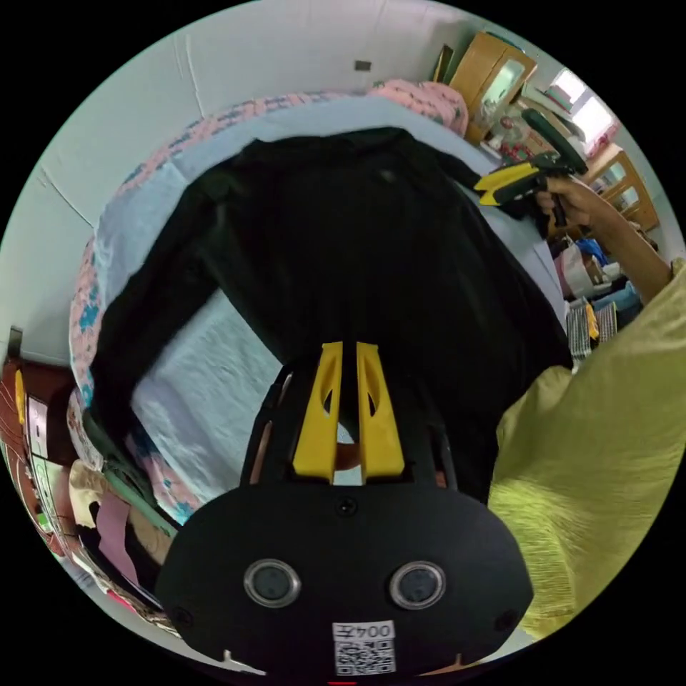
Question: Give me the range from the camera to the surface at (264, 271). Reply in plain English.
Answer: The camera is separated from the surface at (264, 271) by 262 mm.

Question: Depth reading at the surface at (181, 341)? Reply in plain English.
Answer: The surface at (181, 341) sits 245 mm from the camera.

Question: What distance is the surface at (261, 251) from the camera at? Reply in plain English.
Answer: The z-distance from the camera to the surface at (261, 251) is 266 mm.

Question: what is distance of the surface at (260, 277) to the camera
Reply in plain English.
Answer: The distance between the camera and the surface at (260, 277) comes out to 258 mm.

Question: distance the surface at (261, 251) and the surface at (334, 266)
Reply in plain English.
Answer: The surface at (261, 251) and the surface at (334, 266) are 111 mm apart.

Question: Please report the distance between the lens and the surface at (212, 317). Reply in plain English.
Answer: The surface at (212, 317) sits 259 mm from the camera.

